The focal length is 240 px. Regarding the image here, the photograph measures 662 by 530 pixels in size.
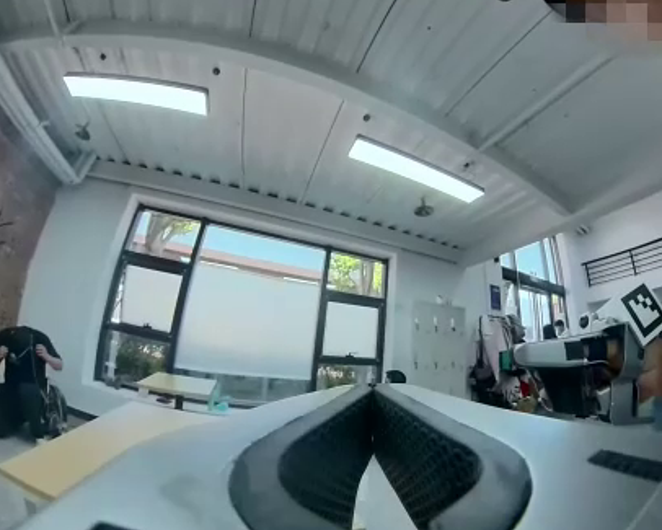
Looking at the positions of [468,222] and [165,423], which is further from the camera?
[468,222]

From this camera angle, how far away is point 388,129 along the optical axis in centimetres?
177.8

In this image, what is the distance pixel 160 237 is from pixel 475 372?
4.728 meters

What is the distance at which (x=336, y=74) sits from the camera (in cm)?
130.3

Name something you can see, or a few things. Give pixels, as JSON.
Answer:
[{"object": "table", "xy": [85, 449]}]

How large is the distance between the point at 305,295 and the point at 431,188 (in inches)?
81.37

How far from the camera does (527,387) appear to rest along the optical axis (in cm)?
308.5

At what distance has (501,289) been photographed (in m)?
3.982

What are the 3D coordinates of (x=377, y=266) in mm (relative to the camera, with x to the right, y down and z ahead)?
(707, 25, 3705)

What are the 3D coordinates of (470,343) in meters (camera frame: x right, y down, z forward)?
(2.134, 1.236, 3.344)

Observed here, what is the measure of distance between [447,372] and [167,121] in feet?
13.405

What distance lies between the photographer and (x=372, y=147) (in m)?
1.553

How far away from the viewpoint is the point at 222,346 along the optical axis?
9.425 feet

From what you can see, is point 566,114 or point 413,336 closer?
point 566,114

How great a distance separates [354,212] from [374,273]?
1.022 meters

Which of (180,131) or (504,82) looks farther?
(180,131)

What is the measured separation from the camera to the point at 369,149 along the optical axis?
1574 millimetres

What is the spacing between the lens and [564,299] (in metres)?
5.225
